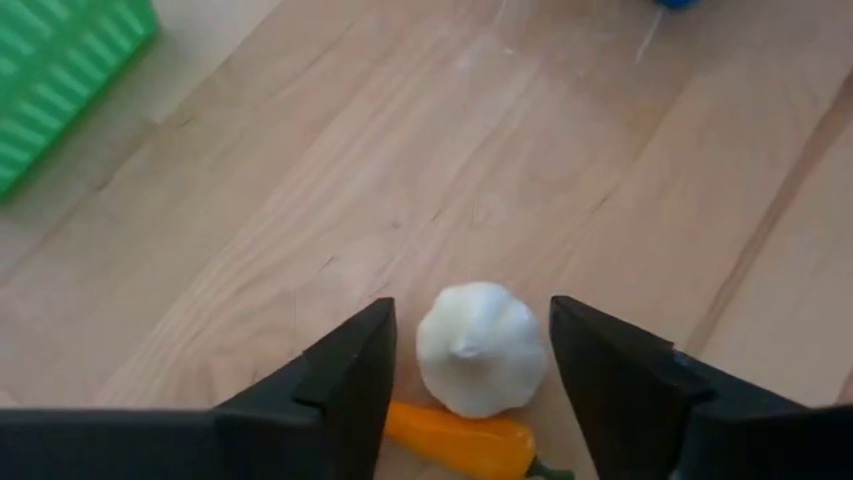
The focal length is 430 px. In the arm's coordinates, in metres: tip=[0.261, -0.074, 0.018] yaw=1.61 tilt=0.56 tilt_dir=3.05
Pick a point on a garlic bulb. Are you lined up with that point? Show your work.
Garlic bulb: pixel (481, 352)
Going straight down, the gripper lands at: (468, 320)
Offset right in the image ≈ 0.003 m
Offset up in the image ≈ -0.008 m
Image right, in the arm's axes = (cos(yaw), sin(yaw)) = (cos(1.61), sin(1.61)) = (-0.039, 0.999)
Image up, in the arm's axes = (-sin(yaw), cos(yaw)) = (-0.999, -0.039)
Move = offset right × image right + offset up × image up = 0.003 × (-0.039, 0.999) + (-0.008) × (-0.999, -0.039) = (0.008, 0.003) m
Goal = tip + move = (0.261, -0.074) + (0.008, 0.003) = (0.269, -0.071) m
Distance to move = √(0.008² + 0.003²) = 0.009 m
Lined up (within 0.02 m)? 0.009 < 0.02, so yes
